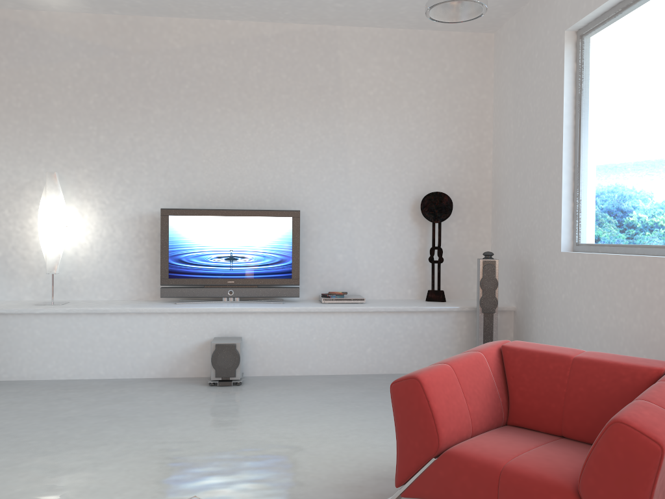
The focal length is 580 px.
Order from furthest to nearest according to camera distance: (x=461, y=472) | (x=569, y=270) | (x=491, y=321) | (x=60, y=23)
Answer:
1. (x=60, y=23)
2. (x=491, y=321)
3. (x=569, y=270)
4. (x=461, y=472)

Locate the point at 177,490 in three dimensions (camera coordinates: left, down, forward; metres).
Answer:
(0.79, 1.23, 2.95)

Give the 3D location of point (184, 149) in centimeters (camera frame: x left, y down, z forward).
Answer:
(151, -102, 584)

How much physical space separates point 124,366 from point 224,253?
54.4 inches

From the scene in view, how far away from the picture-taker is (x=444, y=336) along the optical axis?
219 inches

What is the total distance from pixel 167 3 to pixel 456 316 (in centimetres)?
407

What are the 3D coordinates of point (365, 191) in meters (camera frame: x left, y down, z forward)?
(-0.34, -0.61, 6.06)

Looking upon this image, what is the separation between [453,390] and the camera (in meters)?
2.69

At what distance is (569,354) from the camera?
2864 mm

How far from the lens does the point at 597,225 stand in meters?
4.44

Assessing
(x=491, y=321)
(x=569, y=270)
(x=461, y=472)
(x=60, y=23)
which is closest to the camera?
(x=461, y=472)

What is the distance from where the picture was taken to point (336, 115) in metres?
6.00

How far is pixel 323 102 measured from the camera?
5.99 m

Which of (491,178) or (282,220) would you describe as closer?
(282,220)

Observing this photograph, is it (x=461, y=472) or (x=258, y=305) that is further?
(x=258, y=305)

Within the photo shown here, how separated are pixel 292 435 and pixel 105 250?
3.08m

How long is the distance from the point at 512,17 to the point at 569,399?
4.28 meters

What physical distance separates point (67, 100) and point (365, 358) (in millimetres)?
3879

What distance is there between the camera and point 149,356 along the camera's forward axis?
5.26 metres

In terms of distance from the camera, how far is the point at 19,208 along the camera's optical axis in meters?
5.68

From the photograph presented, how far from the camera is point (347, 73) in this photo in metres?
6.01

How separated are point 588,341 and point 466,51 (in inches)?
133
